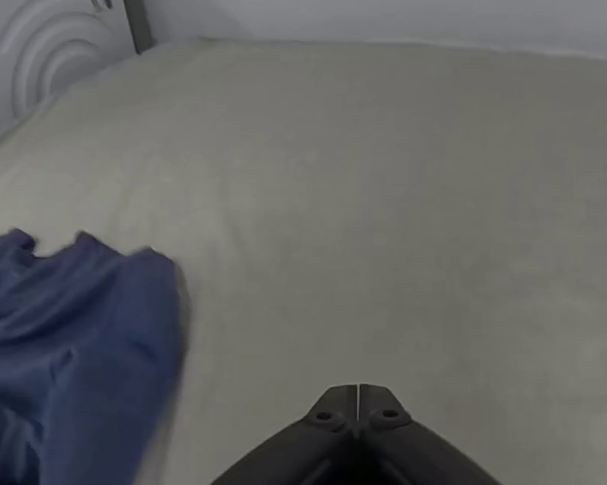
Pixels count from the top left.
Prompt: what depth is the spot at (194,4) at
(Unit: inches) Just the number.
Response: 47.5

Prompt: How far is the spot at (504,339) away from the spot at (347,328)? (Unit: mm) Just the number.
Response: 113

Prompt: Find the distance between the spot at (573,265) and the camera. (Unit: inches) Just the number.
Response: 12.3

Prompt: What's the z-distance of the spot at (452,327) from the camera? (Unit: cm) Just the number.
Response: 29.4

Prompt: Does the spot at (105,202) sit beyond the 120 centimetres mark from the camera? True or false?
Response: False

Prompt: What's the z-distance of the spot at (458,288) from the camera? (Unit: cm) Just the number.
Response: 31.9

